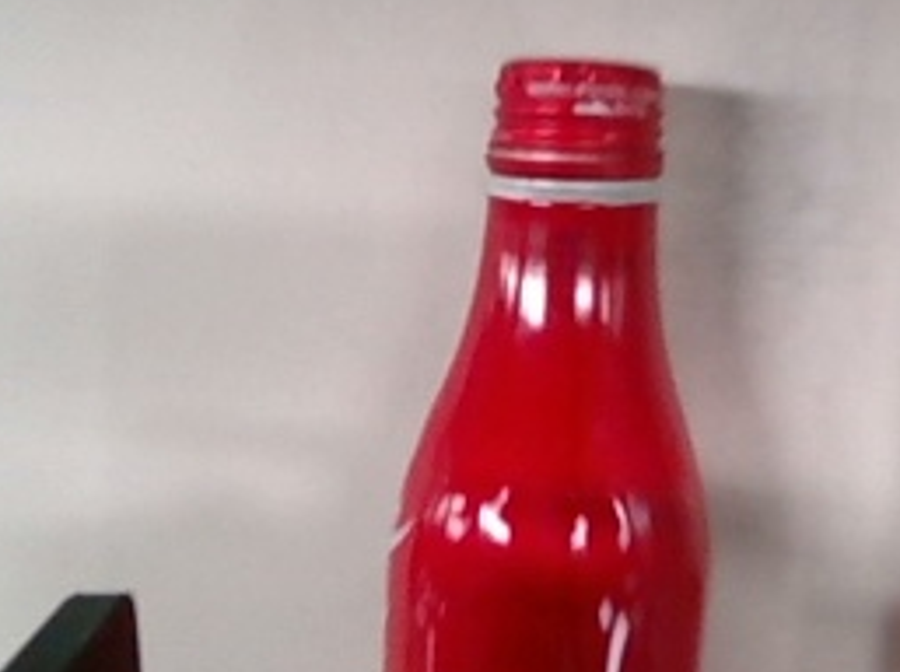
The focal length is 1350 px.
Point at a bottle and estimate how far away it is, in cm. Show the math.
Location: (548, 547)
Edges: (399, 522), (706, 538)
Size in the image = √((706 - 399)² + (538 - 522)²) = 307 px
Actual size ≈ 5.1 cm
Distance = focal length · actual size / size in the image = 1350 · 5.1 / 307 = 22.4 cm
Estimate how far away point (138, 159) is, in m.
0.27
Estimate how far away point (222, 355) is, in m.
0.27
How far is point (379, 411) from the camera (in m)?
0.26
